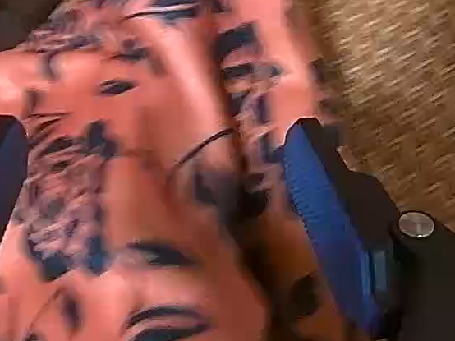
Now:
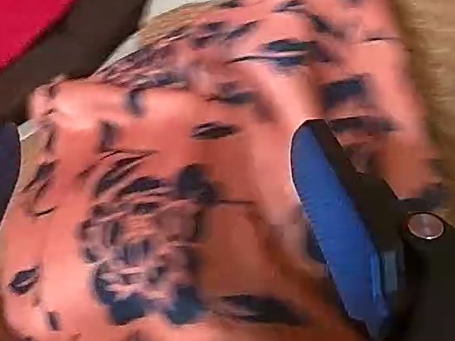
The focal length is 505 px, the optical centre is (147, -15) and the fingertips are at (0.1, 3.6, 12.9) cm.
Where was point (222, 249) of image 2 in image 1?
[123, 198]
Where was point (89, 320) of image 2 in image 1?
[25, 281]
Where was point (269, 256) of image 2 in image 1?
[164, 202]
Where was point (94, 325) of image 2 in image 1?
[30, 285]
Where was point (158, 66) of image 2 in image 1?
[70, 31]
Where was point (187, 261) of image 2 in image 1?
[95, 213]
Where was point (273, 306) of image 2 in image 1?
[169, 249]
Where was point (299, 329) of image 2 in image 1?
[193, 271]
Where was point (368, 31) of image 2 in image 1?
out of view
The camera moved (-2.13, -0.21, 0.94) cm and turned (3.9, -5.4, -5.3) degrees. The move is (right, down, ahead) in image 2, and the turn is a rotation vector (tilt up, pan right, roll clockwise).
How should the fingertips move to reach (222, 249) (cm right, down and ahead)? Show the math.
In image 1: (123, 198)
Lens distortion: too large to triangulate
Depth by eye: about 14.1 cm
Right of the camera: about 2.3 cm
Down from the camera: about 8.2 cm
From the fingertips = (right, down, depth) - fingertips = (2.3, 8.2, 14.1) - (0.1, 3.6, 12.9) = (2.2, 4.6, 1.2) cm
Would the fingertips close on that exact spot? no
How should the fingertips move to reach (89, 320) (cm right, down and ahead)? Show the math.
In image 1: (25, 281)
Lens distortion: too large to triangulate
Depth by eye: about 15.2 cm
Right of the camera: about -2.1 cm
Down from the camera: about 12.1 cm
From the fingertips = (right, down, depth) - fingertips = (-2.1, 12.1, 15.2) - (0.1, 3.6, 12.9) = (-2.2, 8.5, 2.3) cm
Would the fingertips close on that exact spot? no
